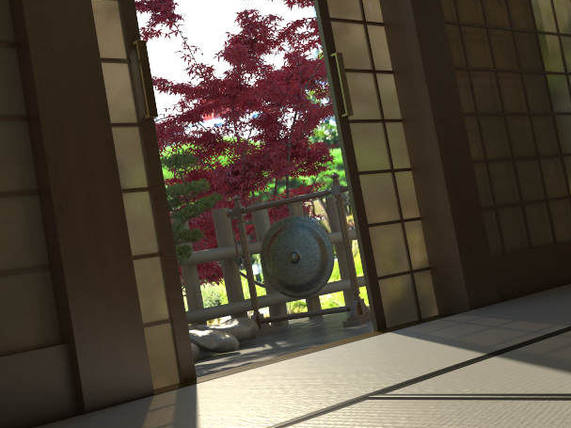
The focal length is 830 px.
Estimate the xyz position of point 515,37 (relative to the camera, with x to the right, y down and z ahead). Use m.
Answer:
(1.32, -1.02, 4.83)

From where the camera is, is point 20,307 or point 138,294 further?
point 138,294

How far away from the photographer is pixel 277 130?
822cm

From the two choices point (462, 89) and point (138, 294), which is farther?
point (462, 89)

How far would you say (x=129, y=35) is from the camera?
3183mm

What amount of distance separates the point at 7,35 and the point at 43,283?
83 centimetres

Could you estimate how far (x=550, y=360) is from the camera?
2.09 meters

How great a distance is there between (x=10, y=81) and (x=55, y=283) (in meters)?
0.68

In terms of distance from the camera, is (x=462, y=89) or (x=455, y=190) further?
(x=462, y=89)

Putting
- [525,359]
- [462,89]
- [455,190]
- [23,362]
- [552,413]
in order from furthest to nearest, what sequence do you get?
[462,89] > [455,190] > [23,362] > [525,359] > [552,413]

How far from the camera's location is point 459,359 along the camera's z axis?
7.76ft

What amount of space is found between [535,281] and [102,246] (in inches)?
103

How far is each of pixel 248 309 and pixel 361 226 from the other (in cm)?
284

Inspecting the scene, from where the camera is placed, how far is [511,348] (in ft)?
7.95

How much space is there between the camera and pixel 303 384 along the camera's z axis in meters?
2.40

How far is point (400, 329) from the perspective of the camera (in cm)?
357

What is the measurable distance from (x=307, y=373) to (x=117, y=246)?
76cm

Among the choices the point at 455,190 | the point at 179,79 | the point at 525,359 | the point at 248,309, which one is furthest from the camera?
the point at 179,79

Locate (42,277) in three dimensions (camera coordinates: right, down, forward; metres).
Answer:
(-0.79, 0.21, 2.68)

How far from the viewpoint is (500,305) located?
3934 millimetres

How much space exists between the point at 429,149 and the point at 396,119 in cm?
23

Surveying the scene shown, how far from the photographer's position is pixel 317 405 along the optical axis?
2.00 meters

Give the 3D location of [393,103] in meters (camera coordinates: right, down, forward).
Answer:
(0.54, -0.56, 4.19)
